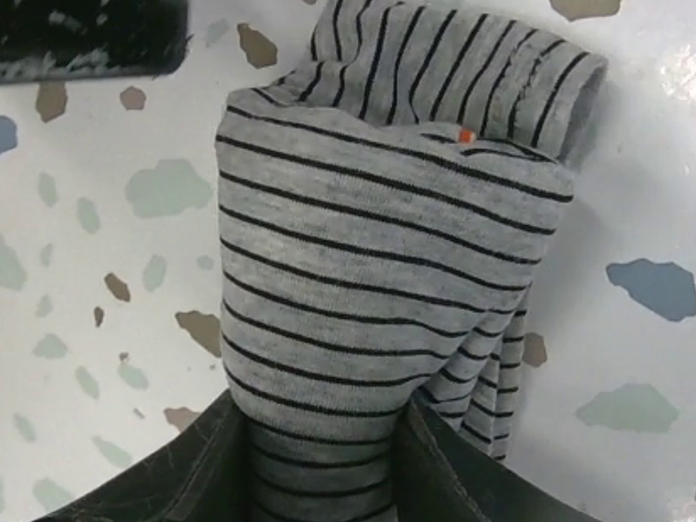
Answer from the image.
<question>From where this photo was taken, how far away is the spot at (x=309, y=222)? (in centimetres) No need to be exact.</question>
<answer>11</answer>
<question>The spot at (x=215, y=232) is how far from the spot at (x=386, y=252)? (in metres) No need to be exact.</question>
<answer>0.08</answer>
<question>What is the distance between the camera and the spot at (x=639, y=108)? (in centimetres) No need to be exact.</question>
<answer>14</answer>
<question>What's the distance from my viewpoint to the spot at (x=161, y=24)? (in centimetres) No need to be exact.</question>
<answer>9</answer>
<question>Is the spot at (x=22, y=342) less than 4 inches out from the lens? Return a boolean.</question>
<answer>False</answer>
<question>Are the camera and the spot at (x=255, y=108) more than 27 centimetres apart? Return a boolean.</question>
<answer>False</answer>
